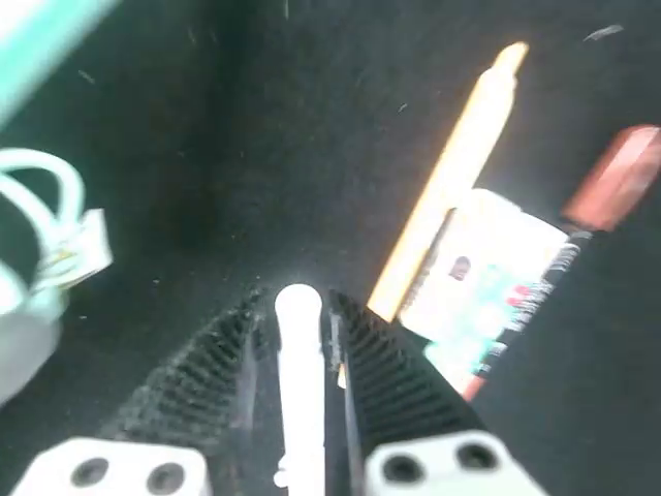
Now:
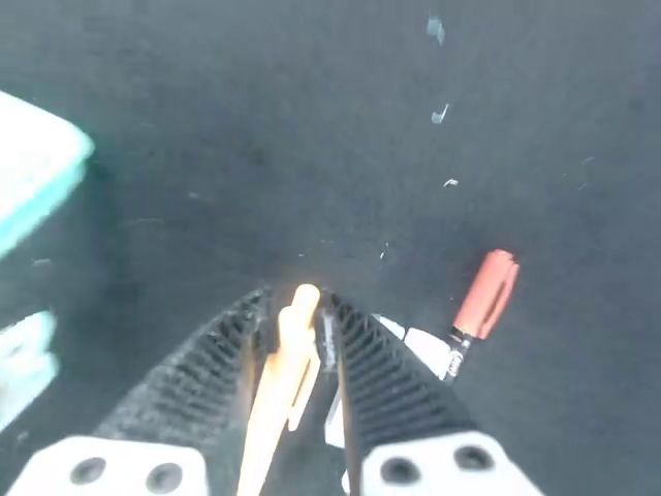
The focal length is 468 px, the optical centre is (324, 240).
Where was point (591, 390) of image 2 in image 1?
out of view
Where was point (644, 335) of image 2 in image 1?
out of view
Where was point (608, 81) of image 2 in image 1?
out of view
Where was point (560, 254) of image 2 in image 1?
out of view
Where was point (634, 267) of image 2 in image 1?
out of view
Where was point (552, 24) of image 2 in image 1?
out of view
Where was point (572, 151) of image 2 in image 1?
out of view
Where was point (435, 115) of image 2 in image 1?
out of view
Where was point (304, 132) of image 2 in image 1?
out of view
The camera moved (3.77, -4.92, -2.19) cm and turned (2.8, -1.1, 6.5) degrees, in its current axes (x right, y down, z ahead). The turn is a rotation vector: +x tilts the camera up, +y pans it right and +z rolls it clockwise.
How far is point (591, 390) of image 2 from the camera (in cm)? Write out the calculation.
In image 1: out of view, so can't triangulate
Depth by eye ≈ 23.5 cm
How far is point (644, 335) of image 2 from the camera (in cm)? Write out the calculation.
In image 1: out of view, so can't triangulate
Depth by eye ≈ 23.3 cm
